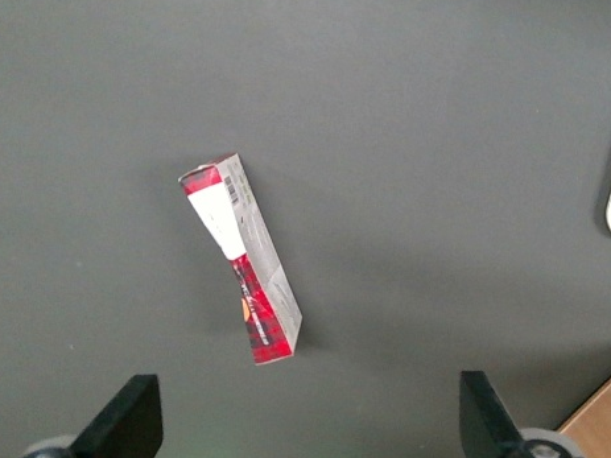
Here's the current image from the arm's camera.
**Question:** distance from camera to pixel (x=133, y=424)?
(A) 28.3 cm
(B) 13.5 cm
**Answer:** B

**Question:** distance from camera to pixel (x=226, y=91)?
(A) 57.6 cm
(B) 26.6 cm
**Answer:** A

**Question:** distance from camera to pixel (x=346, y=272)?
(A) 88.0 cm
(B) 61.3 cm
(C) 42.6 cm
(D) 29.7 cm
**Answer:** B

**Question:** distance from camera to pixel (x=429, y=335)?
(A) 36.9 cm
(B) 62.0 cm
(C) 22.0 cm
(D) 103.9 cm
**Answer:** B

